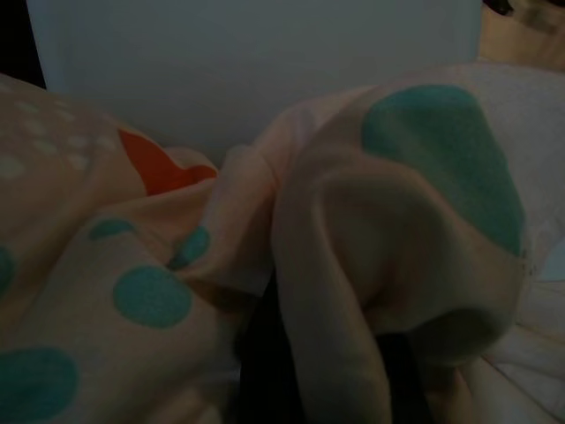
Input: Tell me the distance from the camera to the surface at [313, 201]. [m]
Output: about 0.06 metres
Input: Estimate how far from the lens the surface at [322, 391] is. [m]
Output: about 0.06 metres
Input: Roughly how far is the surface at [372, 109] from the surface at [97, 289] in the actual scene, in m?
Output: about 0.06 metres
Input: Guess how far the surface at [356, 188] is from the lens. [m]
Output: about 0.06 metres
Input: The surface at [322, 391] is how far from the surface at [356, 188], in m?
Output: about 0.03 metres
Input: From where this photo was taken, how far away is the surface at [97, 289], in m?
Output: about 0.07 metres
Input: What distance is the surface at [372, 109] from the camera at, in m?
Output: about 0.06 metres
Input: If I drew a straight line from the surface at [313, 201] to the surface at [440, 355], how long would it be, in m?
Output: about 0.04 metres
